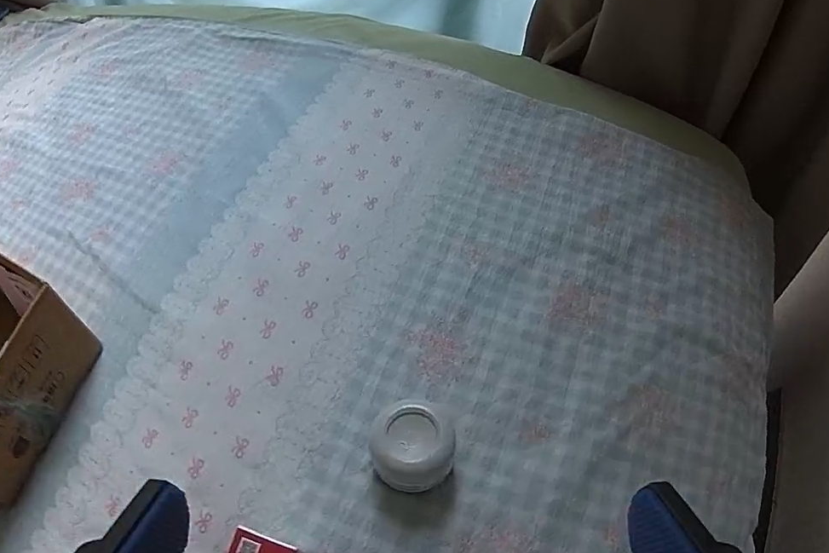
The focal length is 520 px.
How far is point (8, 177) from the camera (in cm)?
50.0
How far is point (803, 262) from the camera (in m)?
0.569
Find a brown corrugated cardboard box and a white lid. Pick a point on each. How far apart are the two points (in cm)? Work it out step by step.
Brown corrugated cardboard box: pixel (46, 349), depth ≈ 32.7 cm
White lid: pixel (411, 434), depth ≈ 31.9 cm
Offset across the image ≈ 27.8 cm
Depth offset = 32.7 − 31.9 = 0.8 cm
Distance = √(offset across the image² + depth offset²) = √(27.8² + 0.8²) = 27.8 cm
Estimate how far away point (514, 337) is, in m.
0.399
